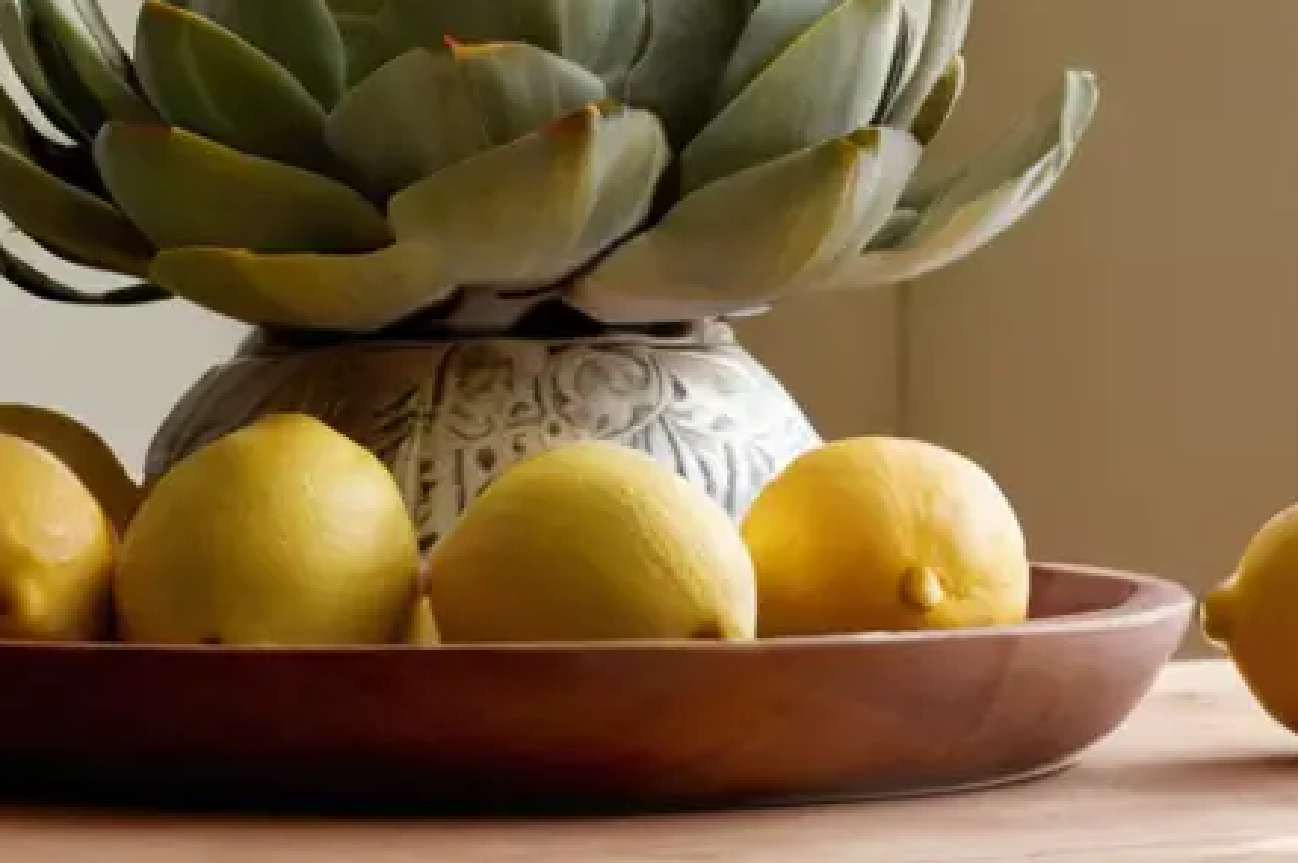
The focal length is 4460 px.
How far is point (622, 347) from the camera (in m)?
1.115
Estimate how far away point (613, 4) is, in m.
1.069
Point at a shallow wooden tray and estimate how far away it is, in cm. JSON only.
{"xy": [462, 707], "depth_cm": 93.5}
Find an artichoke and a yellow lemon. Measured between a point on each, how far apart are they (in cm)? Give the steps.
Artichoke: pixel (501, 99), depth ≈ 104.5 cm
Yellow lemon: pixel (589, 557), depth ≈ 97.3 cm
Gap across the image ≈ 10.5 cm
Depth gap = 104.5 − 97.3 = 7.2 cm
Distance = √(gap across the image² + depth gap²) = √(10.5² + 7.2²) = 12.7 cm
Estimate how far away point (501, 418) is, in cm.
109.7
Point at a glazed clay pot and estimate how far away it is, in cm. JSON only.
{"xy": [507, 406], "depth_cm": 109.9}
